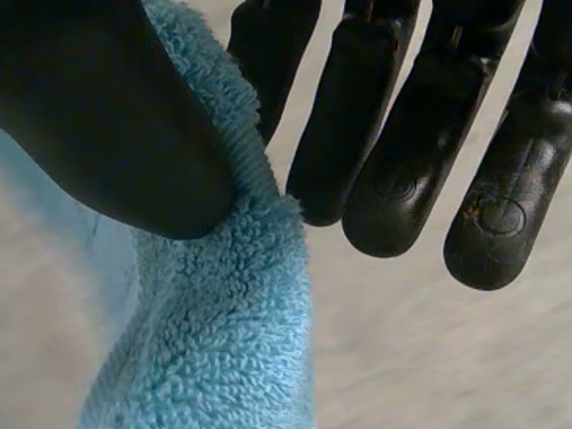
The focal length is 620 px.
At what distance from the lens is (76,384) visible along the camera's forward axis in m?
0.567

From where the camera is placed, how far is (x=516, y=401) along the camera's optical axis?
1.926ft

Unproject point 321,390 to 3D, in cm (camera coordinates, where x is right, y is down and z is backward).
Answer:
(3.4, 16.9, -58.2)

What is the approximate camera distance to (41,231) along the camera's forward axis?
571mm

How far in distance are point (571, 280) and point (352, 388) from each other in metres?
0.236

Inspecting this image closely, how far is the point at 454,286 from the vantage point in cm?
58.9

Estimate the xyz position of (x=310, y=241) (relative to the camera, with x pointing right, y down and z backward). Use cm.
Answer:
(2.3, 2.6, -58.6)

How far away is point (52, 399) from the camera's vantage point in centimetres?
56.5

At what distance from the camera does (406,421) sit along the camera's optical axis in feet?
1.914

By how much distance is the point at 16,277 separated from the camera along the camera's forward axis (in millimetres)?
568

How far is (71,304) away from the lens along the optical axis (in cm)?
57.0

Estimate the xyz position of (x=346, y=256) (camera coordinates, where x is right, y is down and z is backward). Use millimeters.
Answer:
(57, 41, -587)

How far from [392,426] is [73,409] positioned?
0.994ft

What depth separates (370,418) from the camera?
0.582 m
